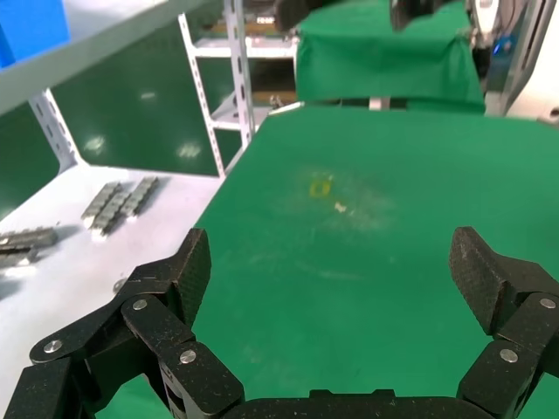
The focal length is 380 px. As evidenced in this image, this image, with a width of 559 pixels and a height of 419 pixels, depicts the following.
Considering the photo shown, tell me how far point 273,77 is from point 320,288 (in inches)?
57.33

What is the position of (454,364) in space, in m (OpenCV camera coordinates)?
(0.176, 0.156, 0.368)

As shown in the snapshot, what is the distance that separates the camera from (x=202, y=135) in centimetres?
252.1

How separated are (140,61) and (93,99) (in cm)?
85.8

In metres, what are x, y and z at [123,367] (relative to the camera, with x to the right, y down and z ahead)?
(-0.042, 0.042, 0.103)

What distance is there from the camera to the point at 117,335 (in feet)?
0.337

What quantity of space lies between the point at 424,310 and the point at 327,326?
0.112 m

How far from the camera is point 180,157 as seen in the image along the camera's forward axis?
2340mm

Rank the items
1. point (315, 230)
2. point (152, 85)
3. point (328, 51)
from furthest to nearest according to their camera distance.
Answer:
point (152, 85), point (328, 51), point (315, 230)

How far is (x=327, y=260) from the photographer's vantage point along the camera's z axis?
18.91 inches

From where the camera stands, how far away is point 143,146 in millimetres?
2479

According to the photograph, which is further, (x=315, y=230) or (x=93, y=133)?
(x=93, y=133)

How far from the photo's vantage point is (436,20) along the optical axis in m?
1.238

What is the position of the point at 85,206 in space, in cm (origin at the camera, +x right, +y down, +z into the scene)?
(-39.2, -0.6, 79.1)

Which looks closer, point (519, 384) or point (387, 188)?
point (519, 384)

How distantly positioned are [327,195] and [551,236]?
308 mm

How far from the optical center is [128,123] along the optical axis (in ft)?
8.972

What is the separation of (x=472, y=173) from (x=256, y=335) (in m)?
0.422

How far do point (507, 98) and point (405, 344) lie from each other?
6.103ft

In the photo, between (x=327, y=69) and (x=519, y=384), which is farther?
(x=327, y=69)

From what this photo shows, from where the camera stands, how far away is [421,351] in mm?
381

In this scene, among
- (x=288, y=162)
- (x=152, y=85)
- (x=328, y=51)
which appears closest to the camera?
(x=288, y=162)

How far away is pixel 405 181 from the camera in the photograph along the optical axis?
0.582 meters
